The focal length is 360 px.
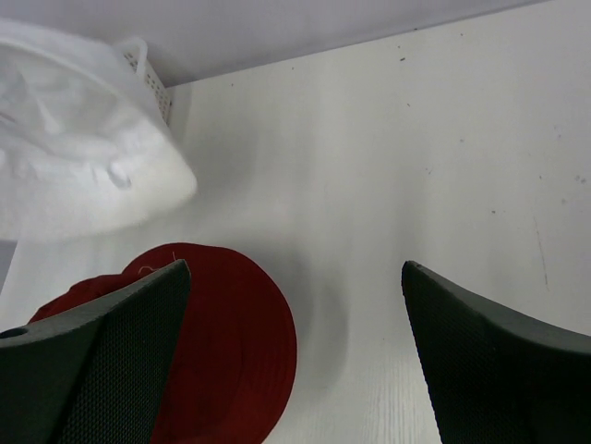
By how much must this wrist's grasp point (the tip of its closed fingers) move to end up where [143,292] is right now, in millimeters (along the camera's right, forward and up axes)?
(-45, -43, -3)

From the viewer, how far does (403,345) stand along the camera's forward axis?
37.4cm

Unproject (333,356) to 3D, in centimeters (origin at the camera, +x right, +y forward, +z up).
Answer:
(3.8, 39.9, -14.6)

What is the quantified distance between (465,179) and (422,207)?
5.5 cm

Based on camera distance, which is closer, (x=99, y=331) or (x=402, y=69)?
(x=99, y=331)

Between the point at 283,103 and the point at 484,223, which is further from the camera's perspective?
the point at 283,103

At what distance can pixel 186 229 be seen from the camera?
0.543 m

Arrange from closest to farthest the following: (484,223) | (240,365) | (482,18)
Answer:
(240,365)
(484,223)
(482,18)

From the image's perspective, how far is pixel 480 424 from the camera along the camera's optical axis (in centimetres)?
8.6

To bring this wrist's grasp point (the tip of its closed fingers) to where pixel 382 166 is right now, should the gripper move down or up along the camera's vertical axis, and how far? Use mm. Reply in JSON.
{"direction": "up", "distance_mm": 87}

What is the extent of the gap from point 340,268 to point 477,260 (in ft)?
0.485

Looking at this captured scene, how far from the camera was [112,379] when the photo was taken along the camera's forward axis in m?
0.088

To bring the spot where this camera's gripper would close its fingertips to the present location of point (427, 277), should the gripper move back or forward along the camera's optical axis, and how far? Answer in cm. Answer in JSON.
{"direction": "back", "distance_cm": 2.7}

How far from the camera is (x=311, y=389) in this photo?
1.306 ft

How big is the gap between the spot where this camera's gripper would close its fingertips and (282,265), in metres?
0.312

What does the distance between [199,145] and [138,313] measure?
20.37 inches

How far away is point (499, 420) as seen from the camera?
78mm

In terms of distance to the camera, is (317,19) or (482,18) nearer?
(482,18)

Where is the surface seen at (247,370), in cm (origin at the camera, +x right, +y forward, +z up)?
(-4.2, 28.9, -11.7)

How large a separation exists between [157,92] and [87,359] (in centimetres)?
60.1

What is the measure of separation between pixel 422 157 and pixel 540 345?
388mm

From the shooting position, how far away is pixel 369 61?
49.7cm

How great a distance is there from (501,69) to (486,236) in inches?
7.97

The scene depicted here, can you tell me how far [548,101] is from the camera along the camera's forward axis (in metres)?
0.386

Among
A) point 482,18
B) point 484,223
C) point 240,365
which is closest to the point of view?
point 240,365

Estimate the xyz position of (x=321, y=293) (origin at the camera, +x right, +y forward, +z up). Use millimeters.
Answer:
(26, 427, -81)

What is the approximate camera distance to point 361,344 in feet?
1.282
